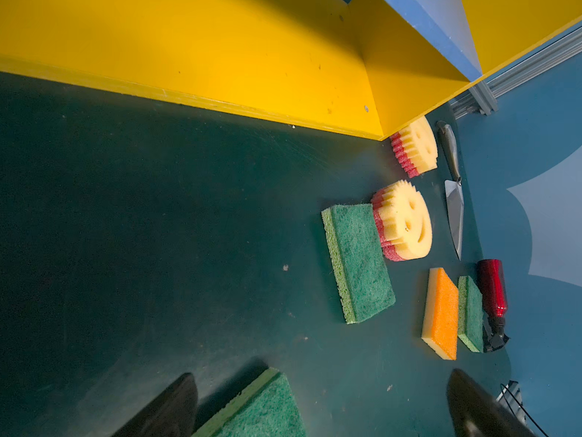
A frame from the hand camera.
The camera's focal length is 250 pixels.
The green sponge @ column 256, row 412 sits 3.8in from the gripper's fingertips.
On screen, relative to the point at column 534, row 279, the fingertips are lower.
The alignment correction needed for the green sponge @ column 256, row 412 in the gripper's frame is 1.6in to the left and 3.1in down.
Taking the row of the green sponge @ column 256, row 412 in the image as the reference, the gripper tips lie above it.
